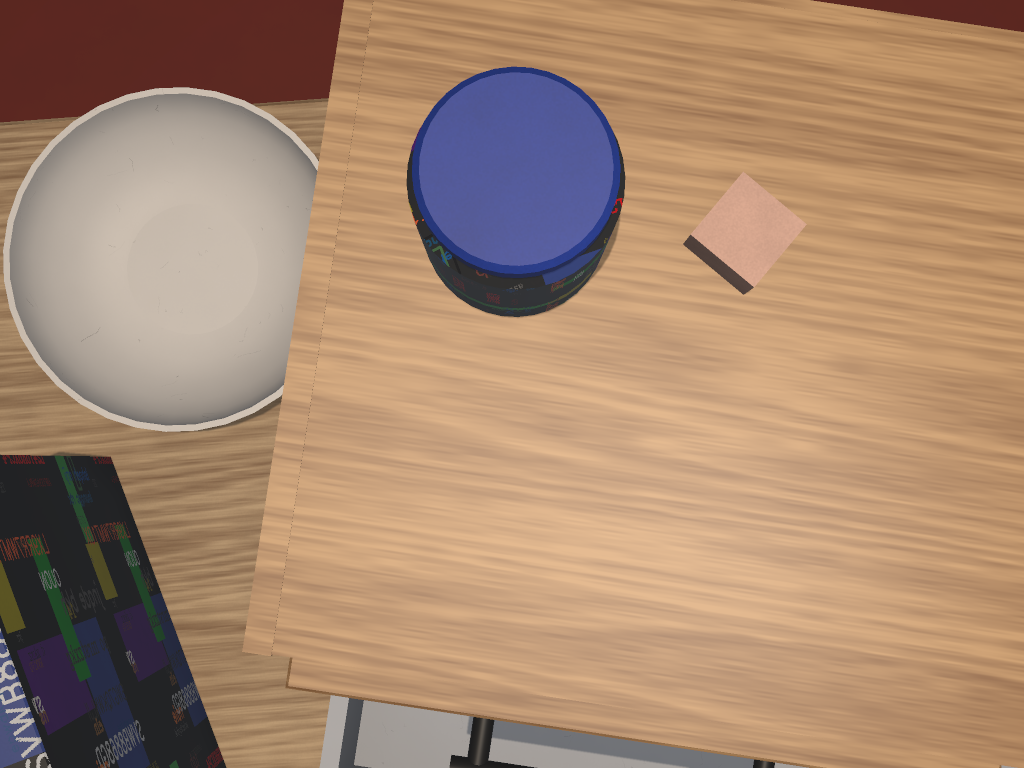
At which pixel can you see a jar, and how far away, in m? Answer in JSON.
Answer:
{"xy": [515, 189], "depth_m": 0.490}

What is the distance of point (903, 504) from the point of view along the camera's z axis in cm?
60.8

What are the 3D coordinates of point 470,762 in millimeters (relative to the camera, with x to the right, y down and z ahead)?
(-15, 141, 680)

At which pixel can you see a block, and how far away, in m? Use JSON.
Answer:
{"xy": [744, 234], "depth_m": 0.585}

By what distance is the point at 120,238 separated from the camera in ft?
3.02

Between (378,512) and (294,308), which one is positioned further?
(294,308)

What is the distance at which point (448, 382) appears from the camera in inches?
23.99

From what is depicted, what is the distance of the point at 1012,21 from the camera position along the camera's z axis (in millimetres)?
1796

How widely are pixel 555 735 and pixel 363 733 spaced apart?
0.09 meters

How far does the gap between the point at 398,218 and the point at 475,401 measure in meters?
0.07

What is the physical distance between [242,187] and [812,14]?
0.39 metres

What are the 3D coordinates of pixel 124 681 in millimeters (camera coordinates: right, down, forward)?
(-164, 126, 778)

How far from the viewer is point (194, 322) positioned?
91.9cm

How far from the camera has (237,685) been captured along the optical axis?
915 mm

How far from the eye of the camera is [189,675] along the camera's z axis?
0.91 m

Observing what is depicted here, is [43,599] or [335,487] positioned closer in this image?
[335,487]

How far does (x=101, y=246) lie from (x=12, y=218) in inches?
2.18

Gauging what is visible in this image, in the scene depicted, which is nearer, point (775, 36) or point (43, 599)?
point (775, 36)

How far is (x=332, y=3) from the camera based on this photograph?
179.6cm
